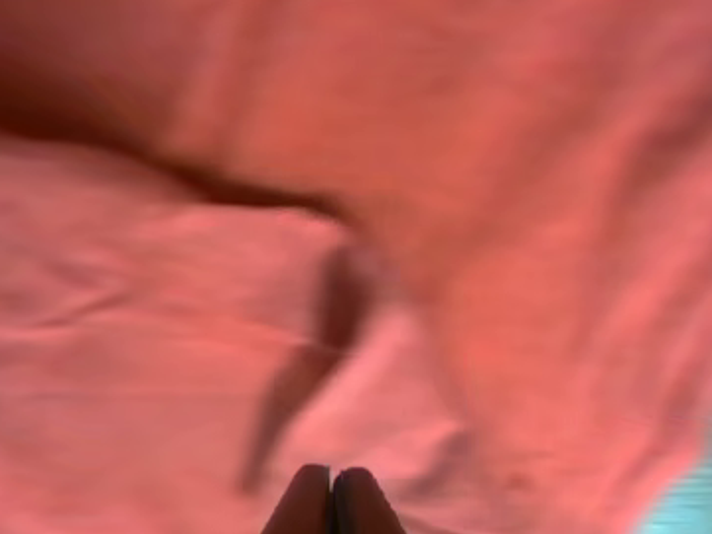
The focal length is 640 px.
1. What distance separates the point at (492,501) from the camera?
0.188 m
2. So how far away from us is the point at (148,201) in this picture?
0.156 m
3. Estimate the camera's range to the point at (628,127).
0.168 m
4. How far does the camera sit from the point at (663,188)?
0.173 m
